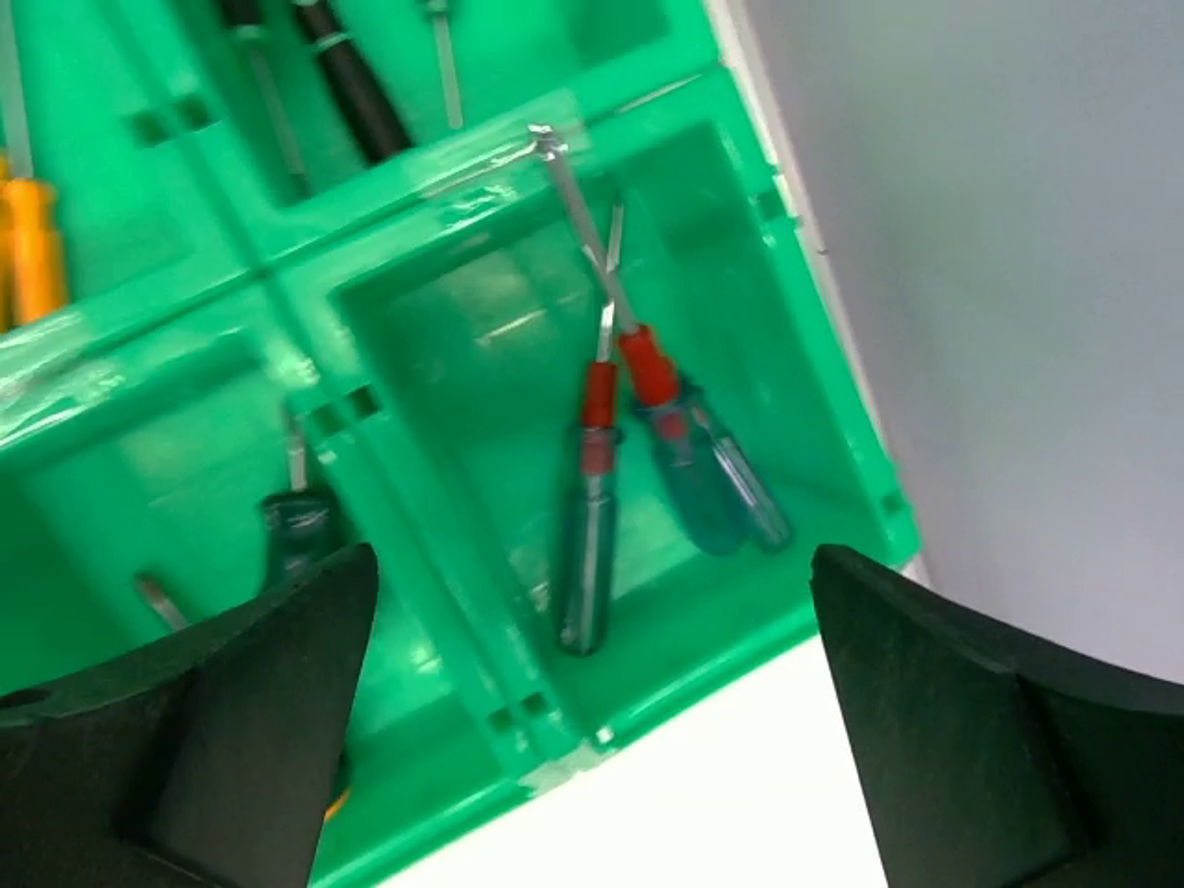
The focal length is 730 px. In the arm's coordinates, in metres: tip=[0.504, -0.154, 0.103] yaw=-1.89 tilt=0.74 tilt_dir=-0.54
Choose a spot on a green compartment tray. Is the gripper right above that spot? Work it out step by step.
Green compartment tray: pixel (605, 41)
Going straight down, the gripper lands at: (530, 475)
Gap right in the image ~ 0.021 m
Gap up in the image ~ 0.133 m
Image right, in the arm's axes = (cos(yaw), sin(yaw)) = (cos(-1.89), sin(-1.89)) = (-0.314, -0.949)
Image up, in the arm's axes = (-sin(yaw), cos(yaw)) = (0.949, -0.314)
Move = gap right * image right + gap up * image up = 0.021 * (-0.314, -0.949) + 0.133 * (0.949, -0.314) = (0.120, -0.062) m
Goal = tip + move = (0.504, -0.154) + (0.120, -0.062) = (0.624, -0.216) m
Length of the move = sqrt(0.120**2 + (-0.062)**2) = 0.135 m
Lined up (within 0.02 m)? 0.135 >= 0.02, so no
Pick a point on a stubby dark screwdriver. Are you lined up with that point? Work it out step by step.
Stubby dark screwdriver: pixel (372, 119)
Going straight down, the gripper lands at: (530, 475)
Gap right in the image ~ -0.047 m
Gap up in the image ~ 0.115 m
Image right, in the arm's axes = (cos(yaw), sin(yaw)) = (cos(-1.89), sin(-1.89)) = (-0.314, -0.949)
Image up, in the arm's axes = (-sin(yaw), cos(yaw)) = (0.949, -0.314)
Move = gap right * image right + gap up * image up = -0.047 * (-0.314, -0.949) + 0.115 * (0.949, -0.314) = (0.124, 0.008) m
Goal = tip + move = (0.504, -0.154) + (0.124, 0.008) = (0.628, -0.146) m
Length of the move = sqrt(0.124**2 + 0.008**2) = 0.124 m
Lined up (within 0.02 m)? 0.124 >= 0.02, so no
